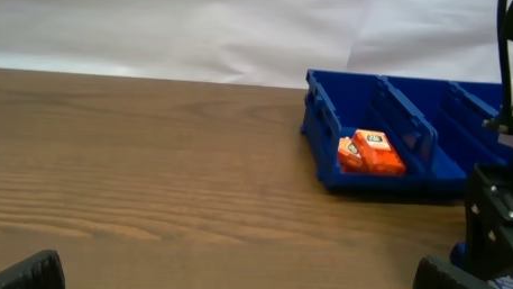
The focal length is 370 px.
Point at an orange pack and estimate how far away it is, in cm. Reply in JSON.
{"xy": [382, 162], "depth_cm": 37.7}
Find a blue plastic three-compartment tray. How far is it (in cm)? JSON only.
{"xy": [452, 142], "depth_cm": 46.0}
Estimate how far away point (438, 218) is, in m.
0.374
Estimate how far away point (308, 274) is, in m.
0.300
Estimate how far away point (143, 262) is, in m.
0.298
